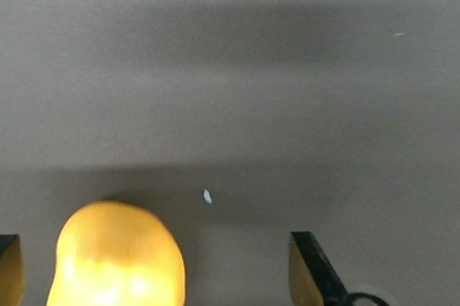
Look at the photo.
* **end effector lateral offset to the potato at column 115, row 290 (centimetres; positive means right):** -2
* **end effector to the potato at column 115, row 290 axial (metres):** 0.02
